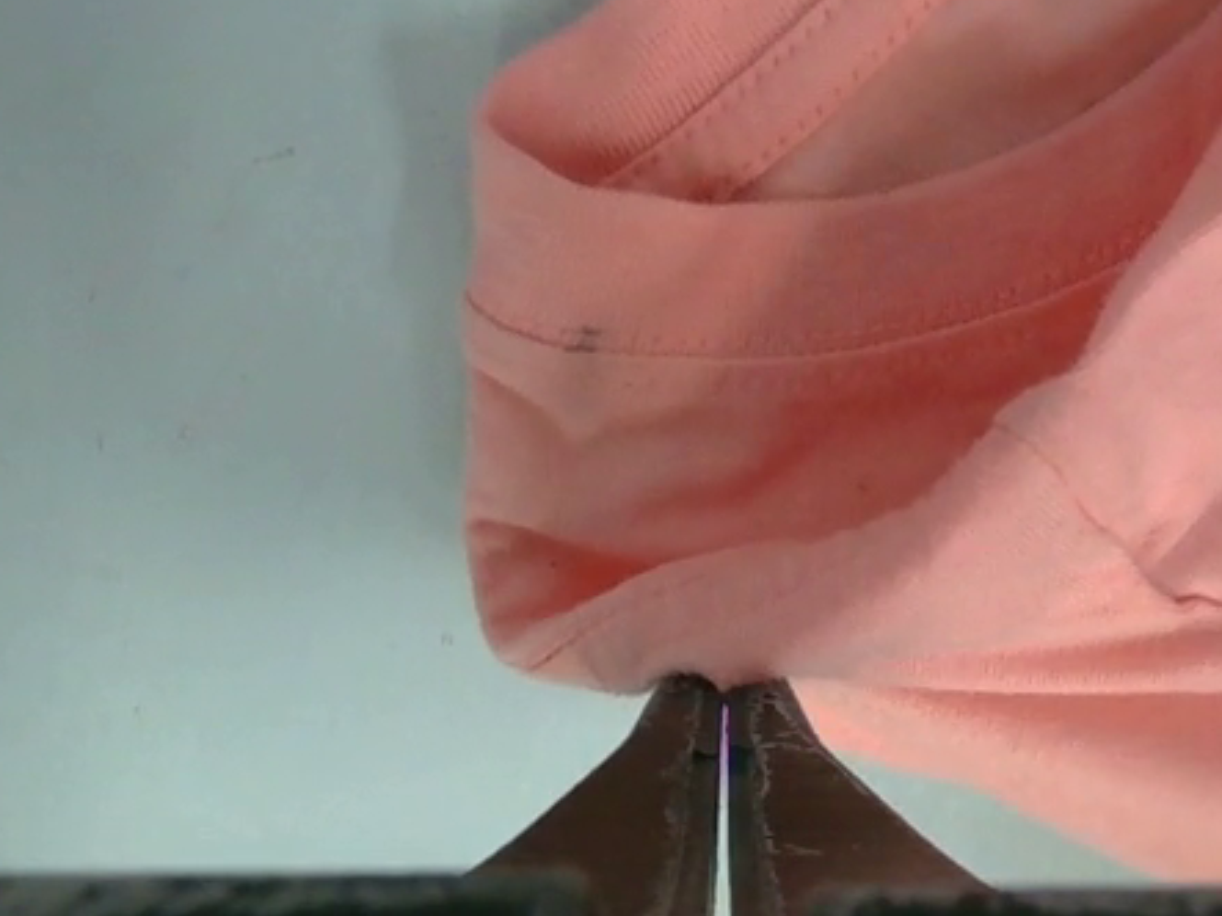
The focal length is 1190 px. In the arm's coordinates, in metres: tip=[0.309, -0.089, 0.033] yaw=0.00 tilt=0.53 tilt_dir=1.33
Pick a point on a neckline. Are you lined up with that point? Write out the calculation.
Neckline: pixel (748, 172)
Going straight down, the gripper lands at: (713, 635)
Error right in the image ≈ 0.006 m
Error up in the image ≈ 0.060 m
Image right, in the arm's axes = (cos(yaw), sin(yaw)) = (cos(0.00), sin(0.00)) = (1.000, 0.000)
Image up, in the arm's axes = (-sin(yaw), cos(yaw)) = (0.000, 1.000)
Move = error right × image right + error up × image up = 0.006 × (1.000, 0.000) + 0.060 × (0.000, 1.000) = (0.006, 0.060) m
Goal = tip + move = (0.309, -0.089) + (0.006, 0.060) = (0.315, -0.029) m
Distance to move = √(0.006² + 0.060²) = 0.060 m
Lined up (within 0.02 m)? 0.060 ≥ 0.02, so no
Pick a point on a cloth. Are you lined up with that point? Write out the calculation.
Cloth: pixel (1107, 337)
Going straight down, the gripper lands at: (713, 635)
Error right in the image ≈ 0.046 m
Error up in the image ≈ 0.042 m
Image right, in the arm's axes = (cos(yaw), sin(yaw)) = (cos(0.00), sin(0.00)) = (1.000, 0.000)
Image up, in the arm's axes = (-sin(yaw), cos(yaw)) = (0.000, 1.000)
Move = error right × image right + error up × image up = 0.046 × (1.000, 0.000) + 0.042 × (0.000, 1.000) = (0.046, 0.042) m
Goal = tip + move = (0.309, -0.089) + (0.046, 0.042) = (0.355, -0.047) m
Distance to move = √(0.046² + 0.042²) = 0.062 m
Lined up (within 0.02 m)? 0.062 ≥ 0.02, so no
